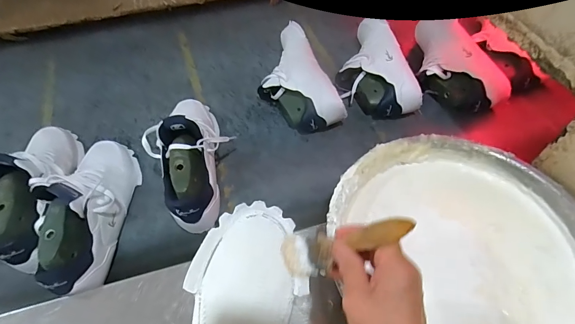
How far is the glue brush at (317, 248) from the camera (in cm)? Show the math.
Edge pixels: (284, 260), (416, 224)
Actual size parallel to the image plane: about 12.7 cm
Size in the image = sqrt((416 - 284)^2 + (260 - 224)^2) = 137 px
Focal length: about 330 px
Depth = focal length * actual size / size in the image = 330 * 12.7 / 137 = 30.6 cm
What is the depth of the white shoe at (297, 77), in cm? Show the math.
Edge pixels: (288, 22), (342, 120)
Actual size parallel to the image plane: about 23.7 cm
Size in the image = sqrt((342 - 288)^2 + (120 - 22)^2) = 112 px
Depth = focal length * actual size / size in the image = 330 * 23.7 / 112 = 69.8 cm
